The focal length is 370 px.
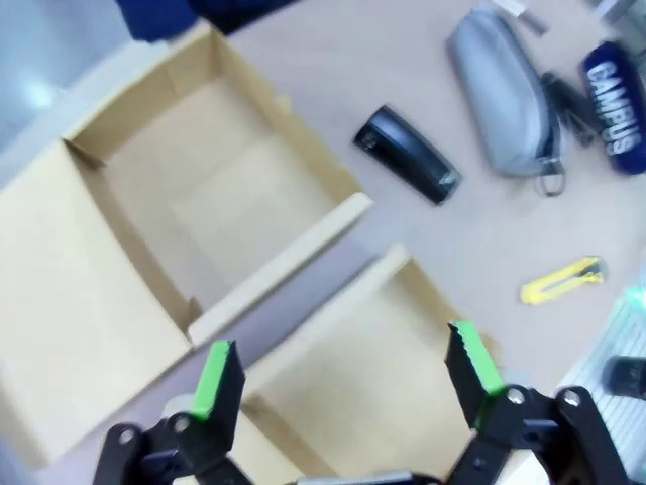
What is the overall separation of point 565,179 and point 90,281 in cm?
54.4

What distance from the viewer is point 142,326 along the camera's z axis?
0.254m

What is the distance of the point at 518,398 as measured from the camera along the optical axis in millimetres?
88

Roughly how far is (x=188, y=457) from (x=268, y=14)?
1.651ft

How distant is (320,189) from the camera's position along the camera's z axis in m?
0.370

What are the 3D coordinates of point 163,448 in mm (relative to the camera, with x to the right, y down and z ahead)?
(-43, 54, 83)

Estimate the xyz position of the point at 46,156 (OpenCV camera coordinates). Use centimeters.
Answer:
(-25.9, -8.6, 26.7)

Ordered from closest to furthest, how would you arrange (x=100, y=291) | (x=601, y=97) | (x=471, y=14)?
(x=100, y=291) → (x=471, y=14) → (x=601, y=97)

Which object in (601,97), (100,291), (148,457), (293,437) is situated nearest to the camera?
(148,457)

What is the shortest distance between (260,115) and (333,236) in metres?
0.178

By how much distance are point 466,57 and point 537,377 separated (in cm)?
39.1

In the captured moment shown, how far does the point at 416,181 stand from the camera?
0.362 metres

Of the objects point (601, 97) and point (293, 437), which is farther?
point (601, 97)

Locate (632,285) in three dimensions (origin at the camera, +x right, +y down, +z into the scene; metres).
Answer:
(0.453, 0.055, 0.396)

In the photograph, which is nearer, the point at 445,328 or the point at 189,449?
the point at 189,449

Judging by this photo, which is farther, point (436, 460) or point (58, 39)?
point (58, 39)

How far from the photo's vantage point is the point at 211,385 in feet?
0.350

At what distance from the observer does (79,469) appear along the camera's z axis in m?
0.296

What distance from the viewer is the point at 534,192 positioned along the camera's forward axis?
0.397 metres

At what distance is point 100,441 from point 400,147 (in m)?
0.444

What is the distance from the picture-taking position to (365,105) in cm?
39.2

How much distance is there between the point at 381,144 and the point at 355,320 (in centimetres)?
17.5

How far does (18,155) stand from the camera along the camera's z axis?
0.349 m
